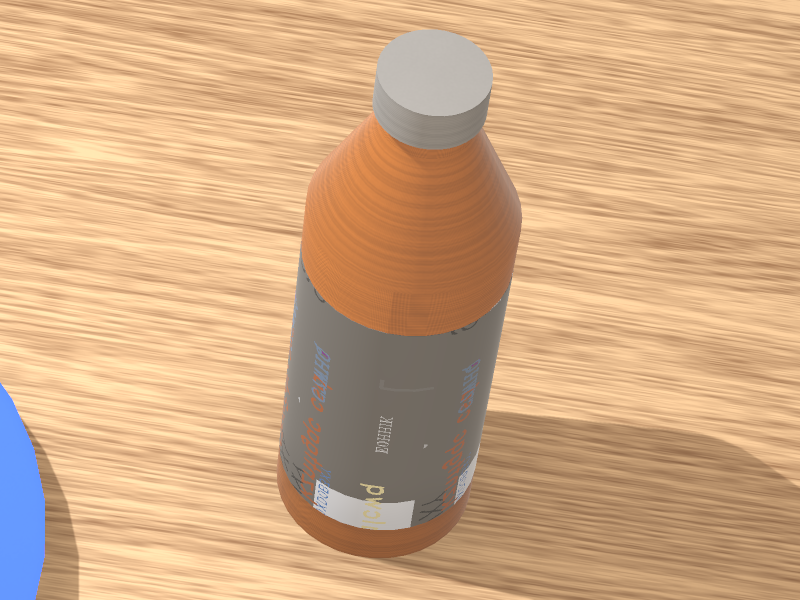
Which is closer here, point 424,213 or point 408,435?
point 424,213

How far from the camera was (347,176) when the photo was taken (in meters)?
0.84

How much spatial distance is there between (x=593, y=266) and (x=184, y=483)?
0.16m

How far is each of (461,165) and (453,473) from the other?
0.12 metres

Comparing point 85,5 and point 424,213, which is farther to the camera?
point 85,5

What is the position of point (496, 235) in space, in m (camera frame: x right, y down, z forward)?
(0.026, -0.017, 0.844)

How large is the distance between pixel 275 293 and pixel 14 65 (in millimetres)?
125

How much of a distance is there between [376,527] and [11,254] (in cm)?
15.7

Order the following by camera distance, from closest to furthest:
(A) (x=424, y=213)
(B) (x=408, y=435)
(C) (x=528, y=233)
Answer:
(A) (x=424, y=213) → (B) (x=408, y=435) → (C) (x=528, y=233)

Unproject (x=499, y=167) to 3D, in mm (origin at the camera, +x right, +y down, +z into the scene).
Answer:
(26, -35, 846)

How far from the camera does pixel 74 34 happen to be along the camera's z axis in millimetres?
1056

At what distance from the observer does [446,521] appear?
36.96 inches

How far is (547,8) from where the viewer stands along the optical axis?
42.64 inches

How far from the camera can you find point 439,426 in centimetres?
89.1

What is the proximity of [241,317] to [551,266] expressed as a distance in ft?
0.33

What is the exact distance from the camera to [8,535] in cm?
90.8

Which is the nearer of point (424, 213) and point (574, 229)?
point (424, 213)

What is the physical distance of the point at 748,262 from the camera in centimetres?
102.2

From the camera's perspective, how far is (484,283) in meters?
0.85

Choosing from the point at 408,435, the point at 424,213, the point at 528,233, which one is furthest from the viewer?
the point at 528,233

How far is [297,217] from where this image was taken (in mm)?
1016

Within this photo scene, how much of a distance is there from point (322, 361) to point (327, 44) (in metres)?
0.21

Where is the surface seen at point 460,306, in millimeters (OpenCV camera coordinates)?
(16, 2, 849)
